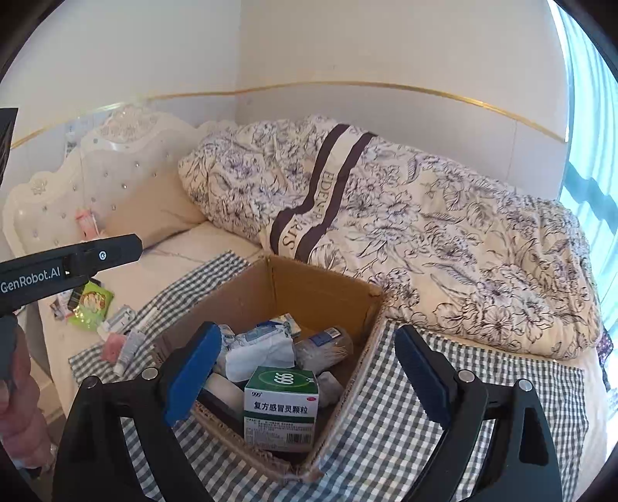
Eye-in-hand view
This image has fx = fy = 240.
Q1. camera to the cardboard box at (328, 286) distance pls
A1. 38.6 cm.

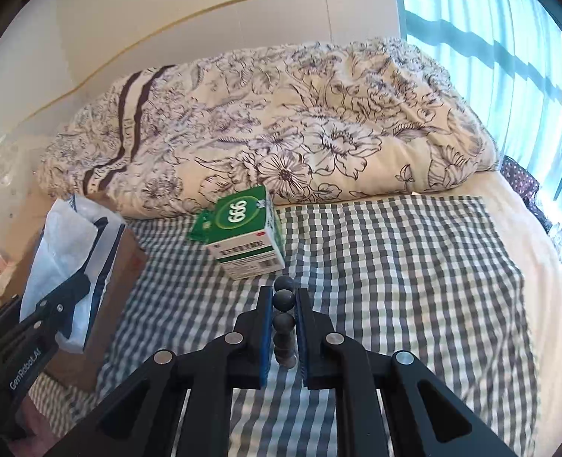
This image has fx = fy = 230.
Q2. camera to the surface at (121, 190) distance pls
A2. 44.1 cm.

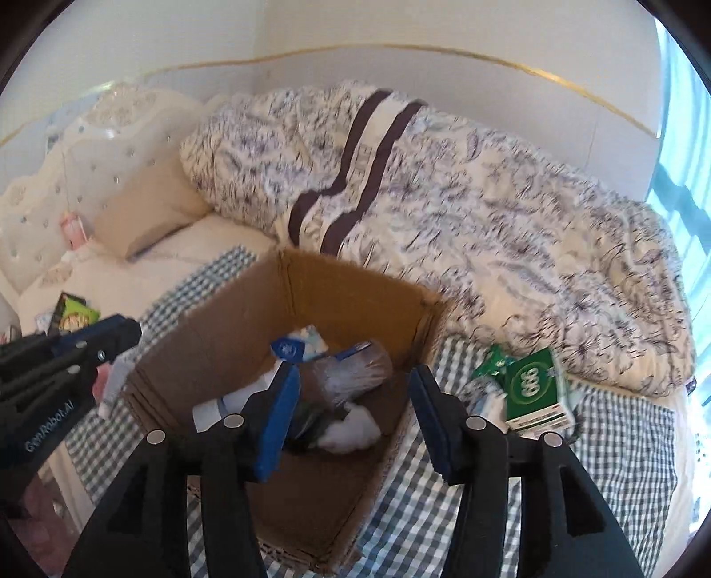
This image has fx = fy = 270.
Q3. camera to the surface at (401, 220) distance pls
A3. 54.5 cm.

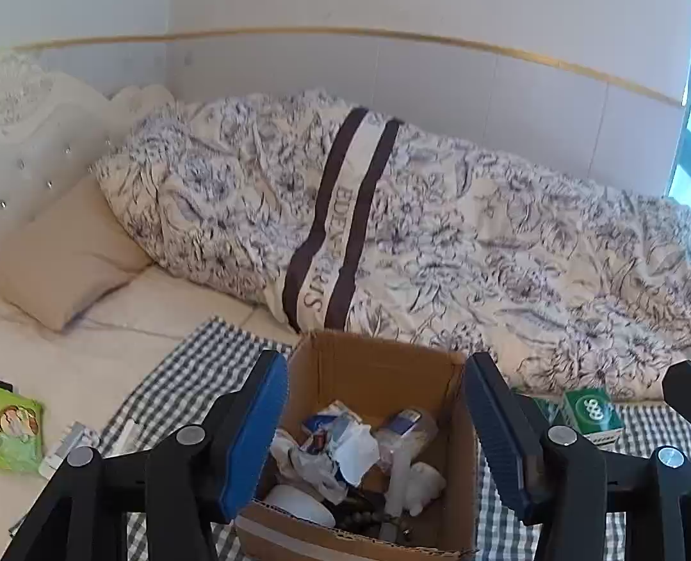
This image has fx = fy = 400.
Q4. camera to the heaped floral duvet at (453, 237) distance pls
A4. 83.4 cm.

